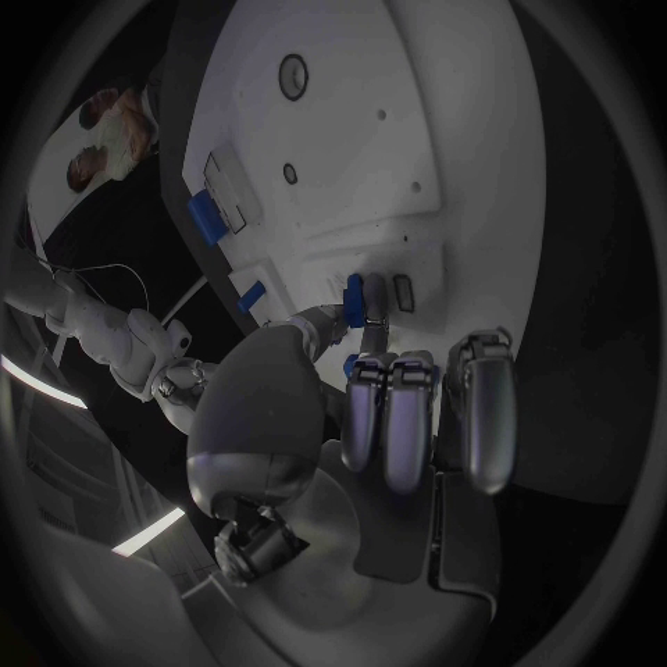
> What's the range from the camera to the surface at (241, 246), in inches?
9.0
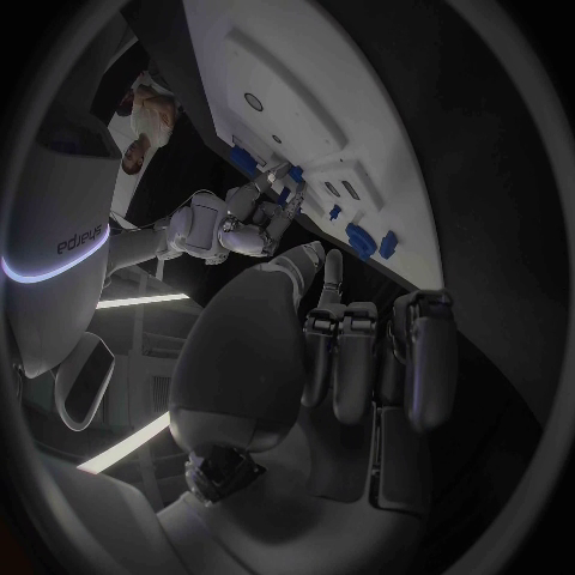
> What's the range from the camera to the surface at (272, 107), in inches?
4.3
